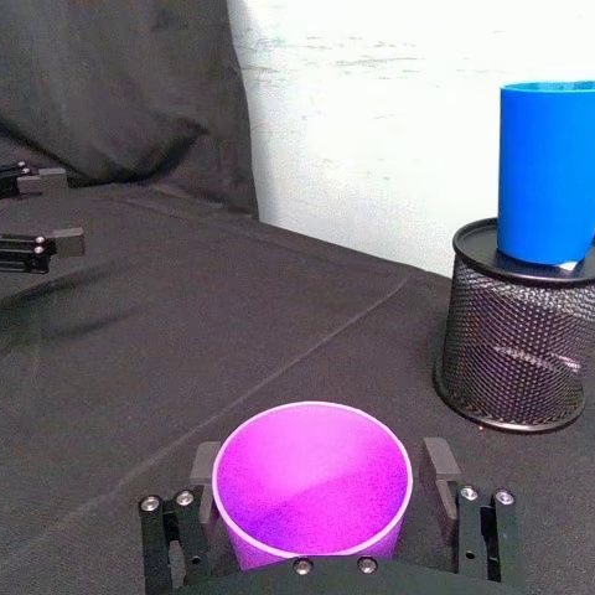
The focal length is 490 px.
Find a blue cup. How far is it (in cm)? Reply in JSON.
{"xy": [567, 133], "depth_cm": 20.9}
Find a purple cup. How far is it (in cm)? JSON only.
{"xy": [314, 476], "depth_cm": 17.5}
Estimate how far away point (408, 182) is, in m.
0.760
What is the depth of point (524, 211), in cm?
23.7
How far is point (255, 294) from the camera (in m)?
0.439
